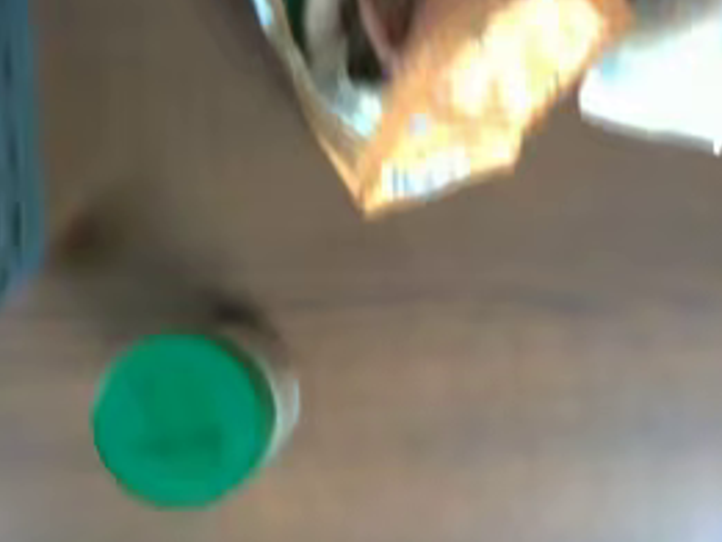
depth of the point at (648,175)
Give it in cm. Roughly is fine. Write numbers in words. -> Thirty-nine centimetres.
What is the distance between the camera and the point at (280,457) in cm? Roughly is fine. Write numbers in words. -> Forty-one centimetres.
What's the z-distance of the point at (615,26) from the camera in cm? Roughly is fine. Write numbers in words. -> Twenty-seven centimetres.
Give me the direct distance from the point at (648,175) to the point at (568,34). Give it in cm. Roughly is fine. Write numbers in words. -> Fourteen centimetres.
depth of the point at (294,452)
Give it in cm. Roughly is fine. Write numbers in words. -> Forty-one centimetres.
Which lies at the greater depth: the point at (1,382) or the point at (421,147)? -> The point at (1,382).
